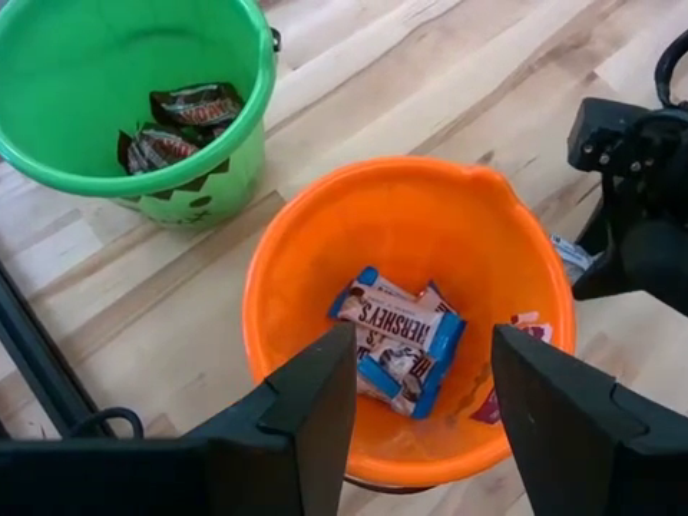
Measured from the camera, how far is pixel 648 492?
5.0 centimetres

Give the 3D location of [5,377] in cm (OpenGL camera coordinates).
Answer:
(-24.4, -8.7, -35.4)

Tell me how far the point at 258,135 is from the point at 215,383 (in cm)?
18.3

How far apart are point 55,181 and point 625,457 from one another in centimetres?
27.8

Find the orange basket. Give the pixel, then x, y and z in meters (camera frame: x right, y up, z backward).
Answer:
[409, 228], at (0.044, 0.019, -0.305)

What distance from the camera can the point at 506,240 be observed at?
261mm

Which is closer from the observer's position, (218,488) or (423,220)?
(218,488)

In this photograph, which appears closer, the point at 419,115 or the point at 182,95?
the point at 182,95

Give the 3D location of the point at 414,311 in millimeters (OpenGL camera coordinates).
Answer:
(50, -37, -320)

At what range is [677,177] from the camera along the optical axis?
25.8 cm

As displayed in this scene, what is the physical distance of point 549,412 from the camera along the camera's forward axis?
74 mm

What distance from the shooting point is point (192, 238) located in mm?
389

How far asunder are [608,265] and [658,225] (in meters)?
0.043

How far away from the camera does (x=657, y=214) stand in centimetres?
27.5

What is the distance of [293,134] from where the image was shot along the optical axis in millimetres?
419

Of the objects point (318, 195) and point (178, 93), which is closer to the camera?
point (318, 195)

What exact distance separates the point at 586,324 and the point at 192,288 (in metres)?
0.317

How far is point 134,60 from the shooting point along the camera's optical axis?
0.356m
